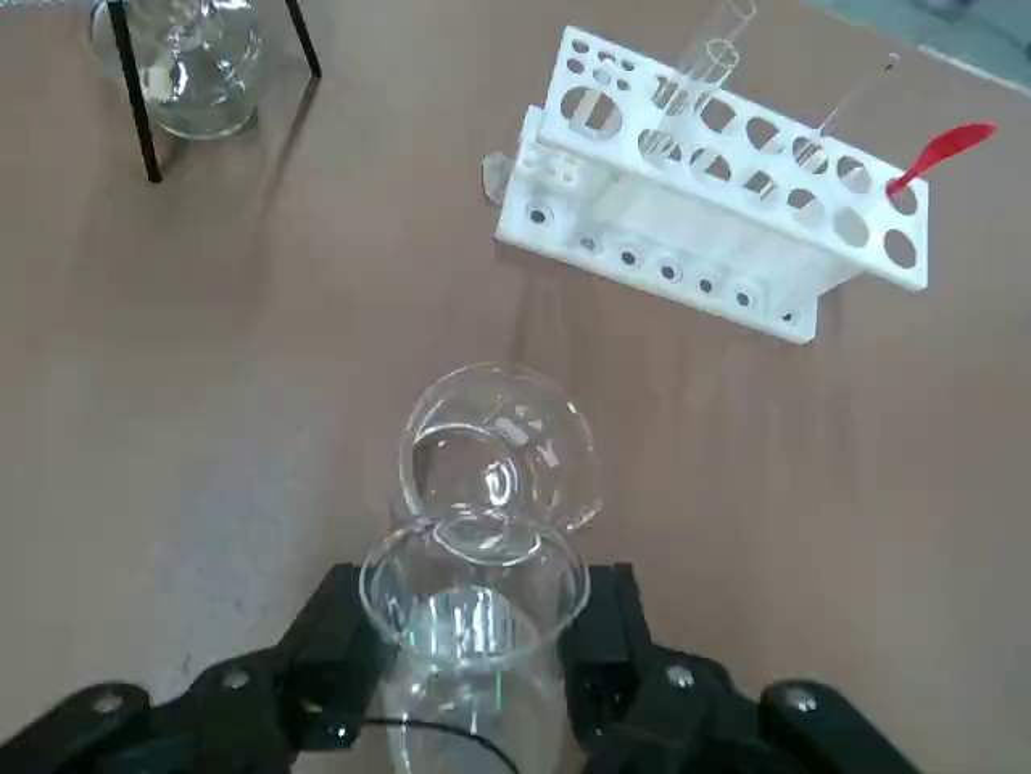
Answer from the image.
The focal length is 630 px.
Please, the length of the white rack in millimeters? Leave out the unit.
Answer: 247
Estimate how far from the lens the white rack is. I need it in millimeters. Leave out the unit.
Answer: 370
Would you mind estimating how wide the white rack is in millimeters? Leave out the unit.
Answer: 120
